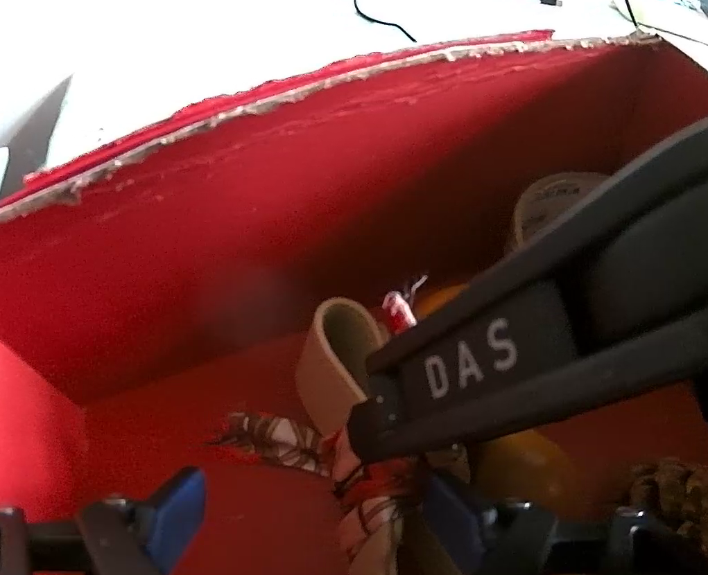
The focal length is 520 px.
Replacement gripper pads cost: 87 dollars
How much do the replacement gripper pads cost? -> The replacement gripper pads cost 87 dollars.
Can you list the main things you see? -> A red box, cardboard-coloured rings, a braided fabric item, a round orange object, a brown bumpy object and black gripper parts.
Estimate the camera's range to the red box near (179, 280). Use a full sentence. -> Seen from the camera, the red box near (179, 280) lies at a depth of 185 mm.
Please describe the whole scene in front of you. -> I'm looking down into an open red box with a rough, torn-looking cardboard edge. Inside are a couple of pale rings, a braided piece of patterned fabric, something round and orange, and a brown bumpy object at the right. Black gripper parts reach in over them, and a bright white surface lies beyond the box.
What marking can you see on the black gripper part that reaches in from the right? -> The white letters "DAS".
